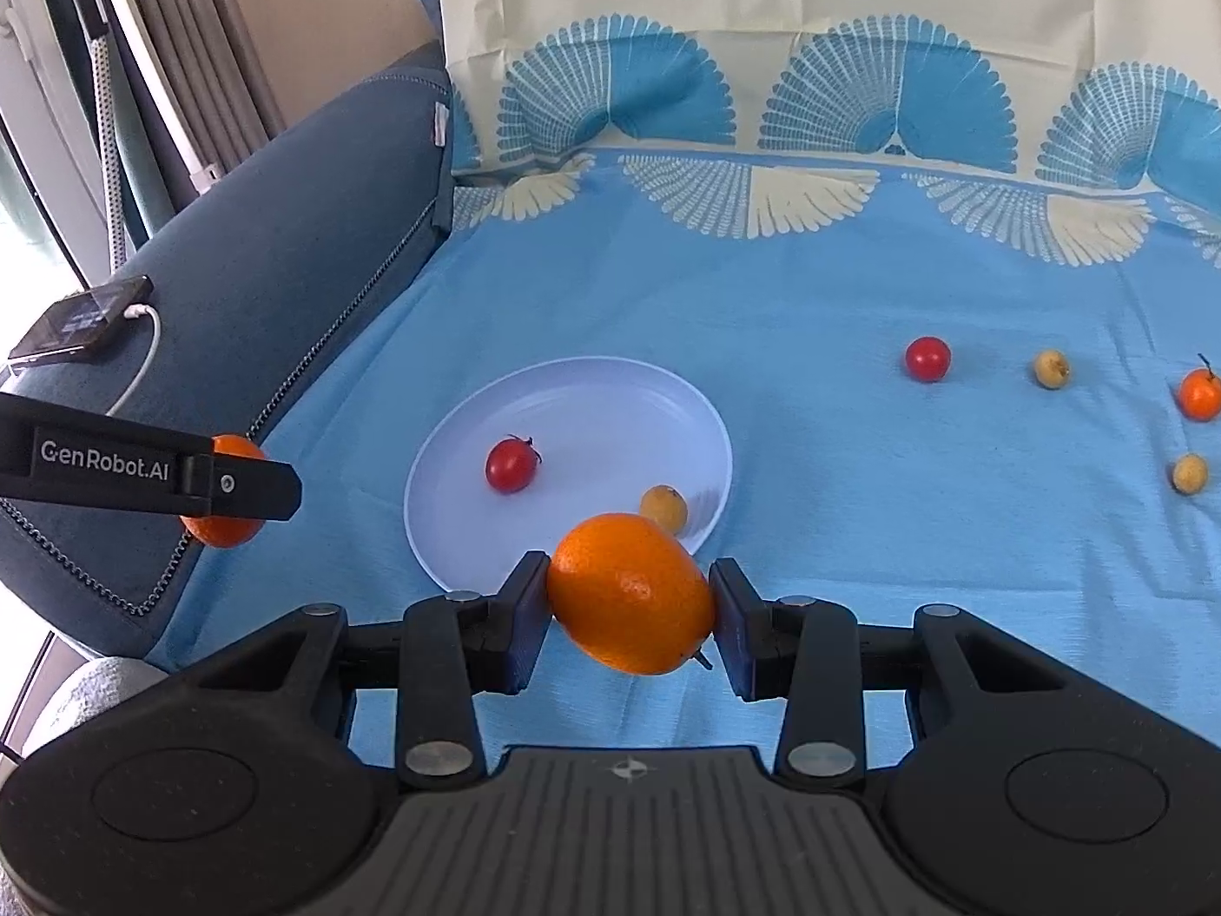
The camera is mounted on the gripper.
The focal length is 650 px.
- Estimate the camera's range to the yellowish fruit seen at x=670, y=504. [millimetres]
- 349 millimetres.
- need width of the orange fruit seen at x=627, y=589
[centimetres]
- 3.5 centimetres.
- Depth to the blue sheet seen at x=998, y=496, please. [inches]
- 13.2 inches.
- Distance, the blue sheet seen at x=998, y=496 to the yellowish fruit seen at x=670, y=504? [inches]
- 7.6 inches.
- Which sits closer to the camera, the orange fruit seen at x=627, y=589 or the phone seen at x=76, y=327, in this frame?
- The orange fruit.
